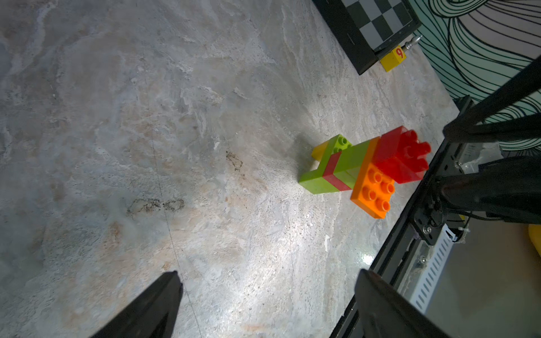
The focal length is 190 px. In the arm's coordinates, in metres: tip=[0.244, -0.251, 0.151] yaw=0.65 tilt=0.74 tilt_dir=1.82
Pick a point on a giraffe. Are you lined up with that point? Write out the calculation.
Giraffe: at (365, 170)
Going straight down, the gripper lands at: (226, 240)
Offset right in the picture ≈ 0.116 m
Offset up in the picture ≈ 0.068 m
Picture right, in the arm's axes = (cos(yaw), sin(yaw)) = (cos(0.65), sin(0.65)) = (0.796, 0.605)
Picture up, in the arm's axes = (-sin(yaw), cos(yaw)) = (-0.605, 0.796)
Move = offset right · picture right + offset up · picture up = 0.116 · (0.796, 0.605) + 0.068 · (-0.605, 0.796) = (0.051, 0.124) m
Target = tip + move = (0.244, -0.251) + (0.051, 0.124) = (0.295, -0.127) m
Length of the move = √(0.051² + 0.124²) = 0.134 m
Lined up (within 0.02 m)? 0.134 ≥ 0.02, so no
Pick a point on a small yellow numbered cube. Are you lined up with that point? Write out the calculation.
Small yellow numbered cube: at (394, 59)
Going straight down, the gripper lands at: (226, 240)
Offset right in the picture ≈ 0.307 m
Offset up in the picture ≈ 0.304 m
Picture right, in the arm's axes = (cos(yaw), sin(yaw)) = (cos(0.65), sin(0.65)) = (0.796, 0.605)
Picture up, in the arm's axes = (-sin(yaw), cos(yaw)) = (-0.605, 0.796)
Move = offset right · picture right + offset up · picture up = 0.307 · (0.796, 0.605) + 0.304 · (-0.605, 0.796) = (0.060, 0.428) m
Target = tip + move = (0.244, -0.251) + (0.060, 0.428) = (0.304, 0.177) m
Length of the move = √(0.060² + 0.428²) = 0.432 m
Lined up (within 0.02 m)? 0.432 ≥ 0.02, so no
